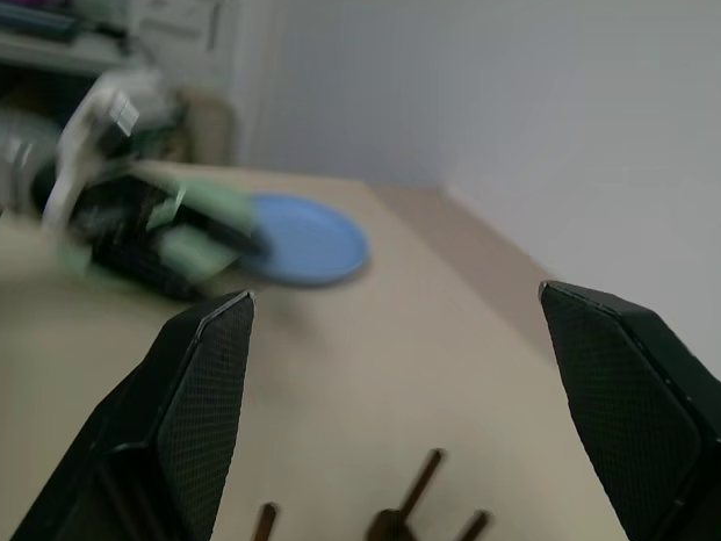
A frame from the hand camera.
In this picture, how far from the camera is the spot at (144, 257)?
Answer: 32.7 cm.
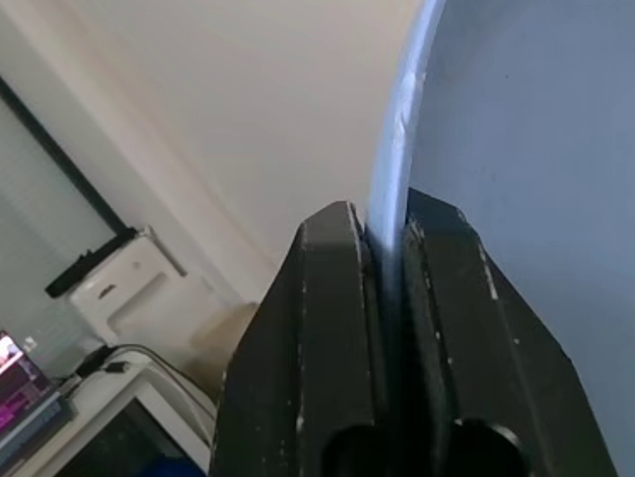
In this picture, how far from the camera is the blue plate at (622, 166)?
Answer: 14.5 cm.
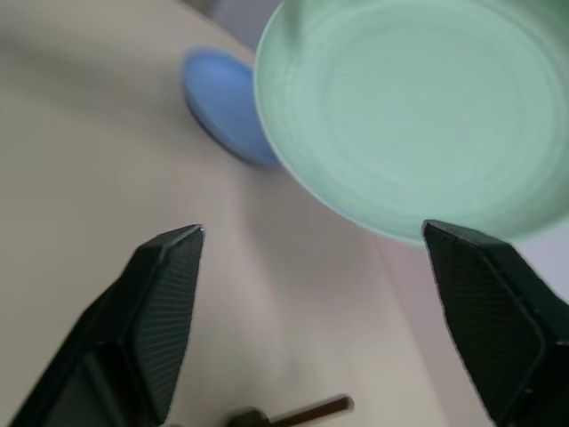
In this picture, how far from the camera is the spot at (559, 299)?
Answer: 6.2 cm.
